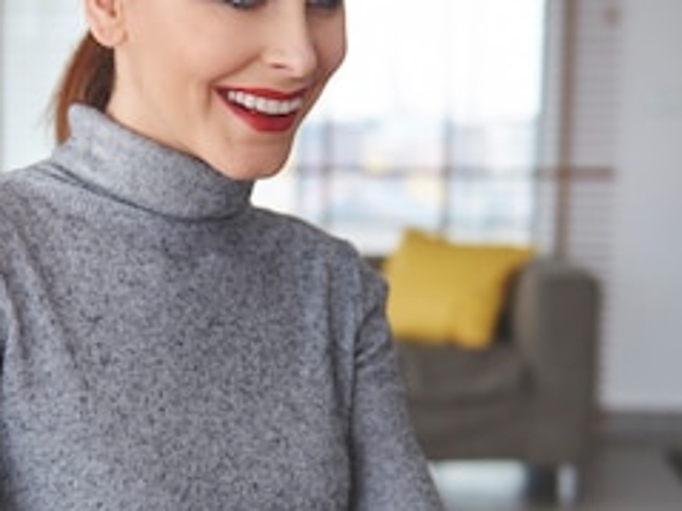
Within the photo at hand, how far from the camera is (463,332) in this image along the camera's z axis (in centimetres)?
557

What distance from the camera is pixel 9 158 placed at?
6.81 metres

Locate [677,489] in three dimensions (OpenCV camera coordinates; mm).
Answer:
(1028, 722, 5660)

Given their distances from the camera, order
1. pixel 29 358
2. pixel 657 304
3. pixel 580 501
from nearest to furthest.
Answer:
pixel 29 358, pixel 580 501, pixel 657 304

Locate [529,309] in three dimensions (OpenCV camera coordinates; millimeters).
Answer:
(558, 164, 5477)

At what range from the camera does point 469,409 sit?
5.42 meters

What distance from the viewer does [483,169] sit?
6.68m

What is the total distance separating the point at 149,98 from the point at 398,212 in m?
5.32

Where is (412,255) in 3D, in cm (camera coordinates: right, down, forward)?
(22, 0, 582)

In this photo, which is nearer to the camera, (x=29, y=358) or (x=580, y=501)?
(x=29, y=358)

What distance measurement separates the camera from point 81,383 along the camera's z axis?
135cm

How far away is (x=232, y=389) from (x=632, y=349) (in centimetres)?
527

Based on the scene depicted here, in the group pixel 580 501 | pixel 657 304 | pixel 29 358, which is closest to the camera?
pixel 29 358

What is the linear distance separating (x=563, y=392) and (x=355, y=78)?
1754 millimetres

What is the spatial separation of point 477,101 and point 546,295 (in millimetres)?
1449

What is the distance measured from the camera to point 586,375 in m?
5.42

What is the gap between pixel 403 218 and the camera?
674 cm

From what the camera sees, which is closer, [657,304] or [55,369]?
[55,369]

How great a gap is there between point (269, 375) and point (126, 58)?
0.93ft

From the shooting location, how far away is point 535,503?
543 centimetres

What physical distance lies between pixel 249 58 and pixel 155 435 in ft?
0.96

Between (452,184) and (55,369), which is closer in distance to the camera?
(55,369)

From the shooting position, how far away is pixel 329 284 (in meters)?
1.53
